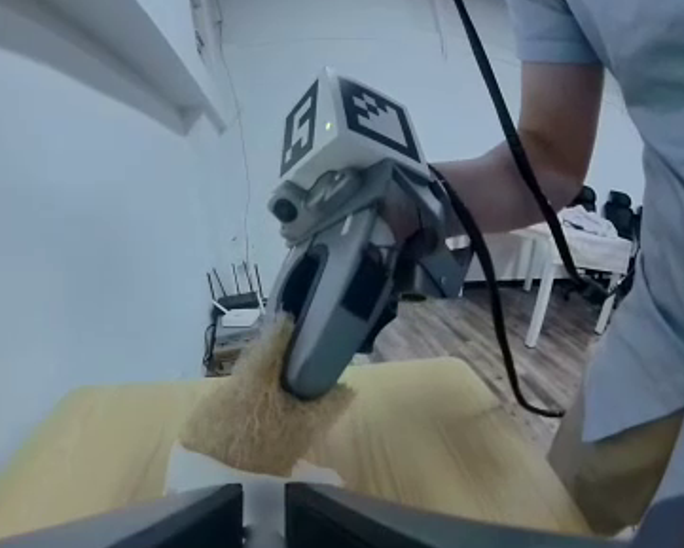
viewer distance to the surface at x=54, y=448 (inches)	7.1
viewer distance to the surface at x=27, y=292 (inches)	10.3
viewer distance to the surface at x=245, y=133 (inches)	77.8
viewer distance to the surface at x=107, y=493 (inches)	6.0
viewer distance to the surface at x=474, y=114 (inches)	92.8
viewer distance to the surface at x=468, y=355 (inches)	78.0
